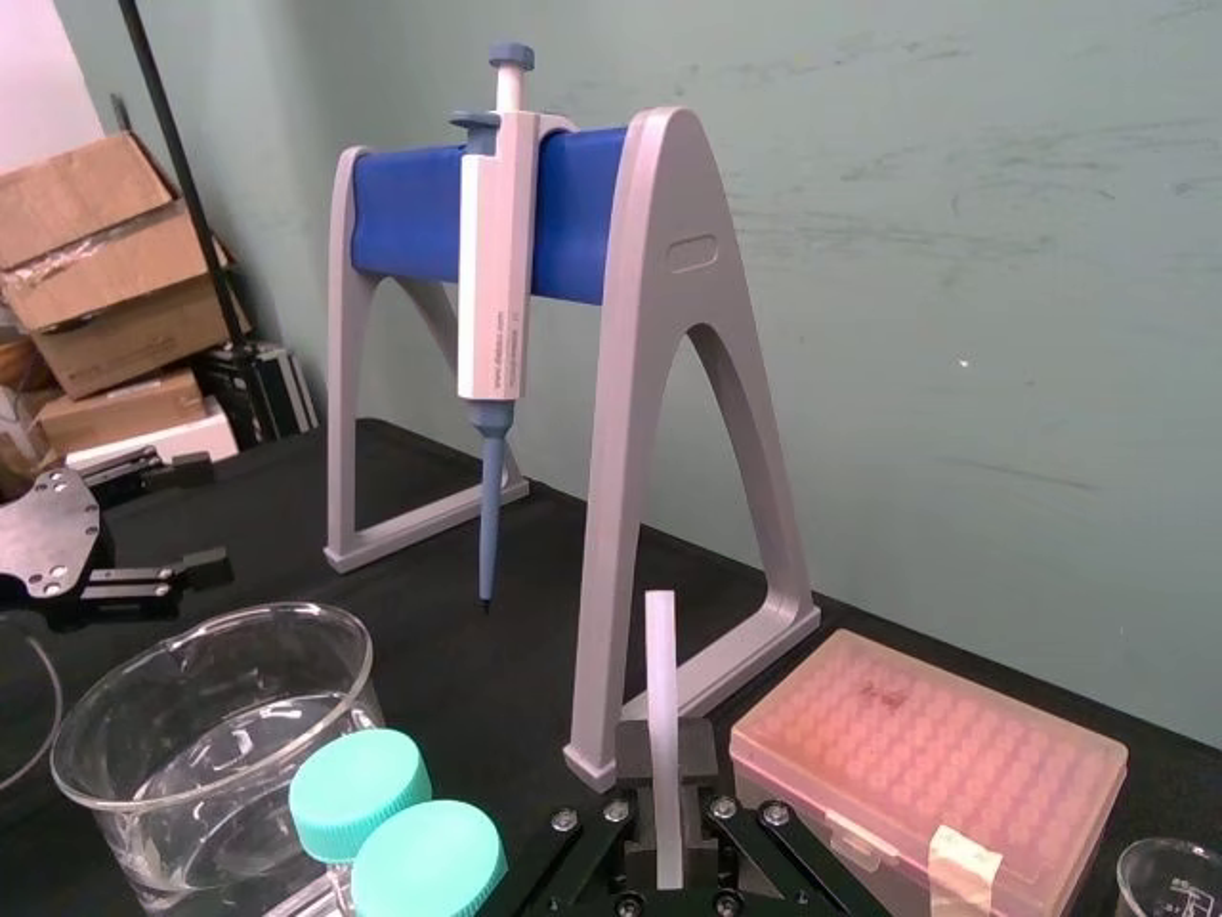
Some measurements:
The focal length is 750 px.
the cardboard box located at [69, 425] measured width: 103 mm.
